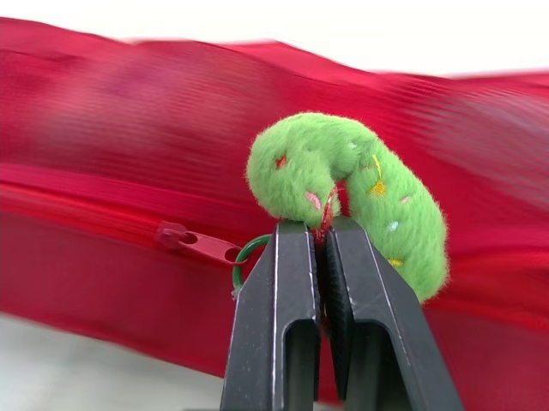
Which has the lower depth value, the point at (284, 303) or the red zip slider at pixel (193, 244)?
The point at (284, 303).

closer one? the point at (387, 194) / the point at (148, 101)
The point at (387, 194).

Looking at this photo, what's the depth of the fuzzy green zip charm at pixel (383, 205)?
99 millimeters.

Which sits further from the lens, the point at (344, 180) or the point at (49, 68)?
The point at (49, 68).

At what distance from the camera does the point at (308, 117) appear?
103 millimeters.

